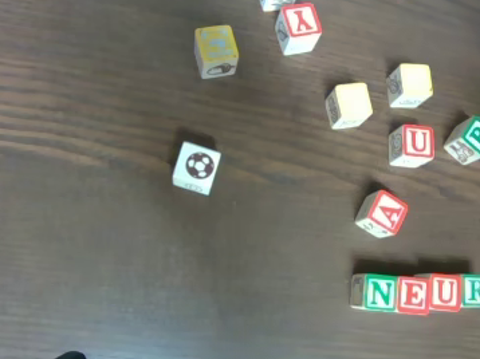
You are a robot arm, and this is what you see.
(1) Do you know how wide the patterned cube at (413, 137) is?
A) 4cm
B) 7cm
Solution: A
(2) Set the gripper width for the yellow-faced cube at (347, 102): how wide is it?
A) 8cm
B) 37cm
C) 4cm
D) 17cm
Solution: C
